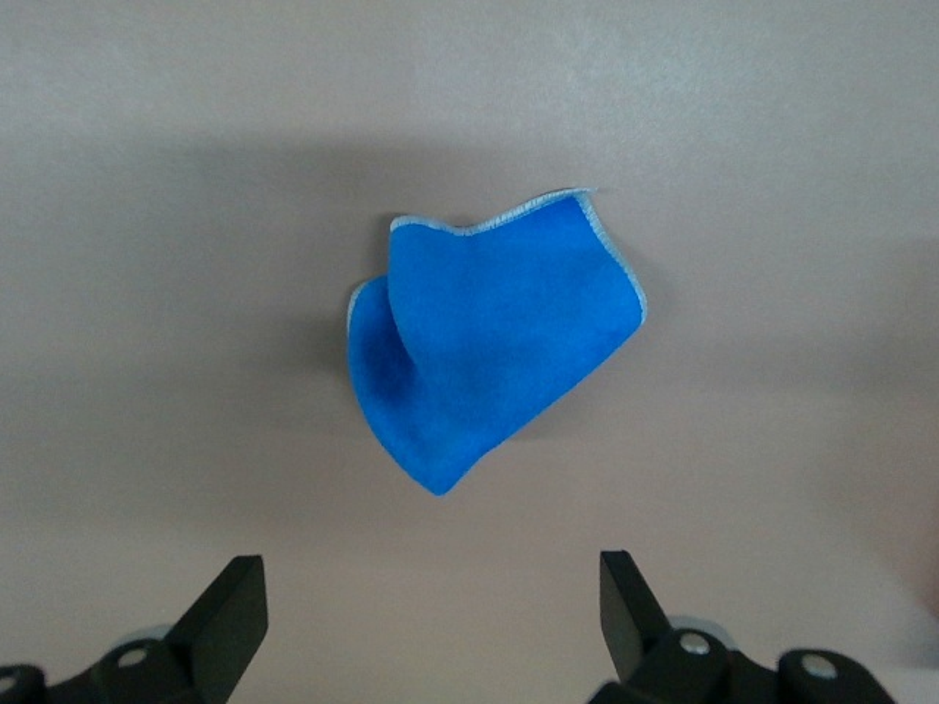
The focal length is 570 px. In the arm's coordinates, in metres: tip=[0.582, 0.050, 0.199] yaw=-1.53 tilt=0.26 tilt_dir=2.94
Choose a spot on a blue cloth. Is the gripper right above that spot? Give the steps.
Blue cloth: pixel (490, 316)
Going straight down, the gripper lands at: (464, 381)
Error right in the picture ≈ 0.012 m
Error up in the picture ≈ 0.026 m
Picture right, in the arm's axes = (cos(yaw), sin(yaw)) = (cos(-1.53), sin(-1.53)) = (0.041, -0.999)
Picture up, in the arm's axes = (-sin(yaw), cos(yaw)) = (0.999, 0.041)
Move = error right × picture right + error up × picture up = 0.012 × (0.041, -0.999) + 0.026 × (0.999, 0.041) = (0.026, -0.011) m
New position = tip + move = (0.582, 0.050) + (0.026, -0.011) = (0.608, 0.039) m
Length of the move = √(0.026² + (-0.011)²) = 0.028 m
Lined up (within 0.02 m)? 0.028 ≥ 0.02, so no
